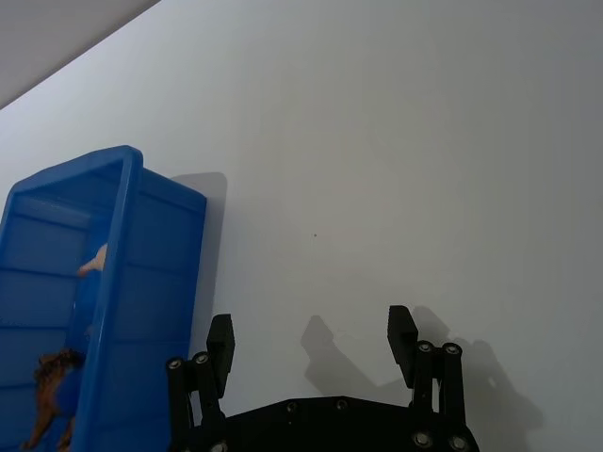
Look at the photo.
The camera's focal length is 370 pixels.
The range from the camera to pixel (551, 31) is 19.2 cm.
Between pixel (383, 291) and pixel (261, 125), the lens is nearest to pixel (383, 291).
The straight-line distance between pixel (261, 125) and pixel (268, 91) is 3.0 cm.
